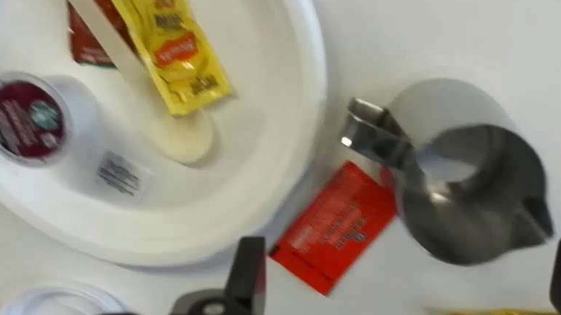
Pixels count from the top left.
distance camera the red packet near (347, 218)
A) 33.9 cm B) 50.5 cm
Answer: A
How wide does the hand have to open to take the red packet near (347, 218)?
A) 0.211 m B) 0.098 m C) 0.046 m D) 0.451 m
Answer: C
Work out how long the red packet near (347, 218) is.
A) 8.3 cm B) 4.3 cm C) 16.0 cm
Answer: A
